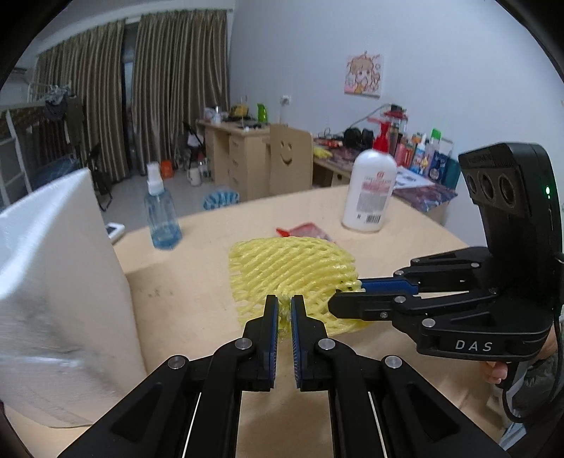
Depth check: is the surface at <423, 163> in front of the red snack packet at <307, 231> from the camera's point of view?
nope
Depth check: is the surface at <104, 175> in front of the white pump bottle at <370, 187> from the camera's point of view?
nope
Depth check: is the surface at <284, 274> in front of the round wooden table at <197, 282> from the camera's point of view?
yep
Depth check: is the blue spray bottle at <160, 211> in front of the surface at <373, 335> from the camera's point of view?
nope
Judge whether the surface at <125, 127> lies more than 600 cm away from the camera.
nope
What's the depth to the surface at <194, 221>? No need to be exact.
14 in
